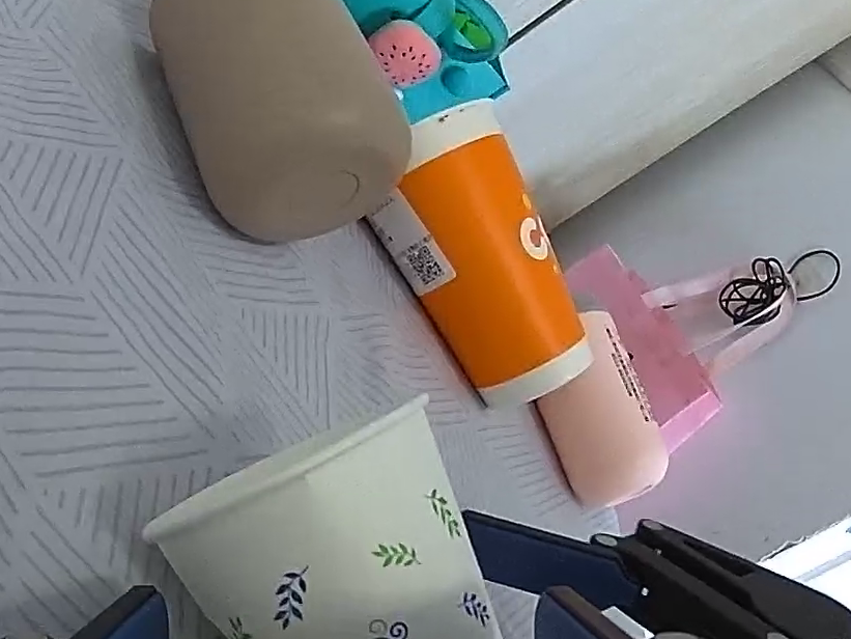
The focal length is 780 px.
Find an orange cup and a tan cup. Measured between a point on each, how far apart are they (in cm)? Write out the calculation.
Orange cup: at (492, 257), depth ≈ 33.4 cm
Tan cup: at (275, 91), depth ≈ 23.2 cm
Offset in the image plane ≈ 9.4 cm
Depth offset = 33.4 - 23.2 = 10.2 cm
Straight-line distance = sqrt(offset in the image plane^2 + depth offset^2) = sqrt(9.4^2 + 10.2^2) = 13.9 cm
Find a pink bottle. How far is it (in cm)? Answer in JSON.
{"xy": [606, 413], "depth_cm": 40.2}
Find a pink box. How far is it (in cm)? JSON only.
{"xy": [658, 340], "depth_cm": 93.6}
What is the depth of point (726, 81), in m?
0.994
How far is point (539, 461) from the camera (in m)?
0.402
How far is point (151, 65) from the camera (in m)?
0.278
